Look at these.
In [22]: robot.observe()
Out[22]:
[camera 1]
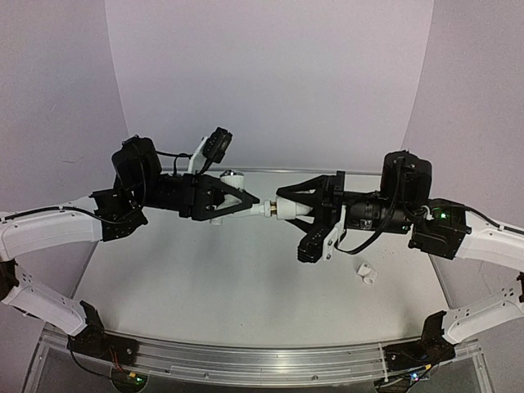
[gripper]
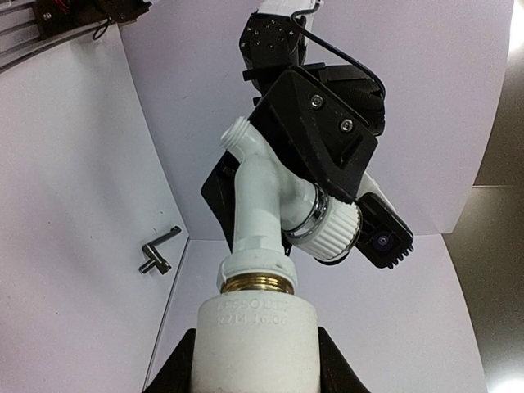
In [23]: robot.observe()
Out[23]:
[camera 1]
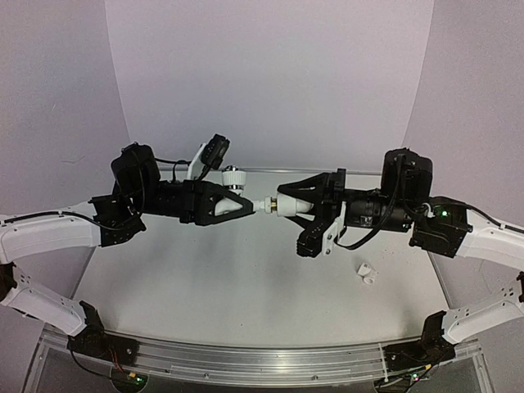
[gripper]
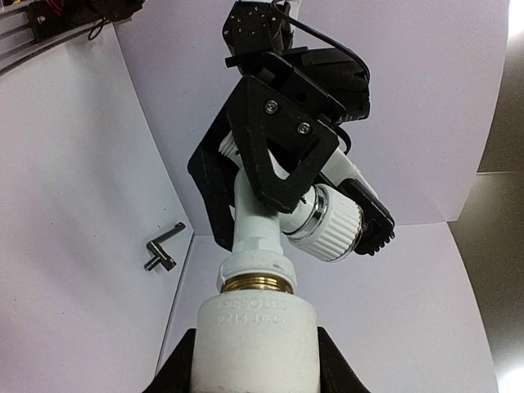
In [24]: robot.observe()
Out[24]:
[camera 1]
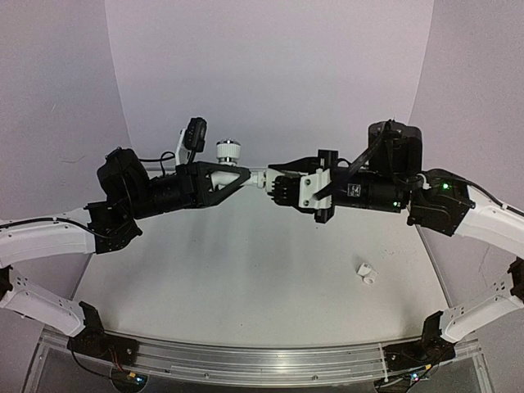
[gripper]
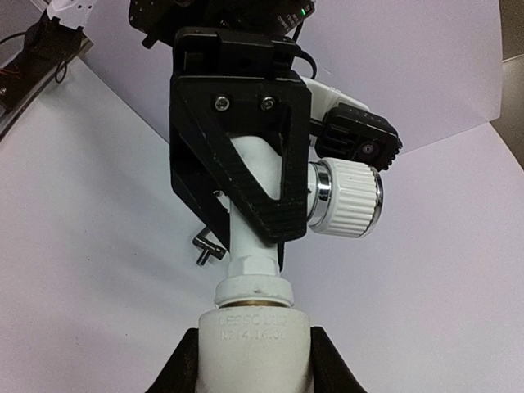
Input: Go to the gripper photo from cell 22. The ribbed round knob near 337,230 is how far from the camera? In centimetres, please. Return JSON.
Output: {"result_cm": 13.3}
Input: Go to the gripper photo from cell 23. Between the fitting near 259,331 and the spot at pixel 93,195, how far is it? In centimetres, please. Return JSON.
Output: {"result_cm": 52.2}
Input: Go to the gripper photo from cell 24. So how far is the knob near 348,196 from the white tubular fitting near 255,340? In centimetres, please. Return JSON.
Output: {"result_cm": 7.3}
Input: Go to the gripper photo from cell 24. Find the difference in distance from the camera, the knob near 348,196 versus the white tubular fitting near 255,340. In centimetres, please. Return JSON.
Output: {"result_cm": 4.6}
